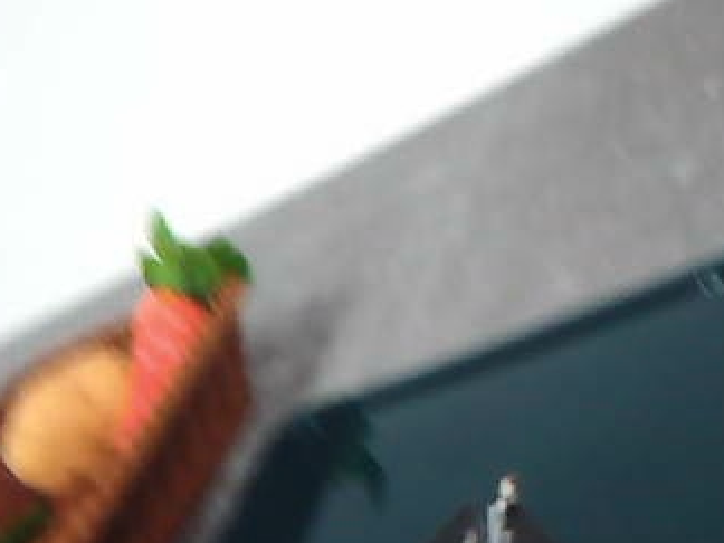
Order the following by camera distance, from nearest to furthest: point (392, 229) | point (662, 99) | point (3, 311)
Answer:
1. point (662, 99)
2. point (392, 229)
3. point (3, 311)

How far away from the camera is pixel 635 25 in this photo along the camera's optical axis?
70.1cm

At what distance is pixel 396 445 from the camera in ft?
1.461

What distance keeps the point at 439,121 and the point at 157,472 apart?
0.413m

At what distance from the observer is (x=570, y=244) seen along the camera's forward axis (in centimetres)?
50.1

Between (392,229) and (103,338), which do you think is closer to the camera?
(103,338)

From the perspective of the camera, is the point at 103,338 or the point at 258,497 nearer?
the point at 258,497

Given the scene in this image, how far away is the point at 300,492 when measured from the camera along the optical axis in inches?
18.28

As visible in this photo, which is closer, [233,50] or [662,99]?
[662,99]

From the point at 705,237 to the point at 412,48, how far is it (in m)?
0.393

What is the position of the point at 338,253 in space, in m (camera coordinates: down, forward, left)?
(-0.012, 0.693, 0.016)

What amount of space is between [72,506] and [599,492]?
0.351 m

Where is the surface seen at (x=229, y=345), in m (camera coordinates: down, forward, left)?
(0.039, 0.541, 0.069)

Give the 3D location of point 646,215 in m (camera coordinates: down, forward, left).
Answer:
(-0.028, 0.477, -0.137)

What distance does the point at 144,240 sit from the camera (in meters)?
0.940

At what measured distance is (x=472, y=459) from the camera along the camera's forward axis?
399 mm

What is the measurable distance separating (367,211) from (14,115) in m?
0.347

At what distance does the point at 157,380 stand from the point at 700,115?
31.4 centimetres

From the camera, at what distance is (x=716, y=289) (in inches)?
15.32

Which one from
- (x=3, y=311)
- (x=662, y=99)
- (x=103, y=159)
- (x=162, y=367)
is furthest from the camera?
(x=3, y=311)

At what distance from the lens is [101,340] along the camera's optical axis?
607 millimetres

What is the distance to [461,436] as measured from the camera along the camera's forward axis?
1.371 feet

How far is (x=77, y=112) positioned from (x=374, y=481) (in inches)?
21.75
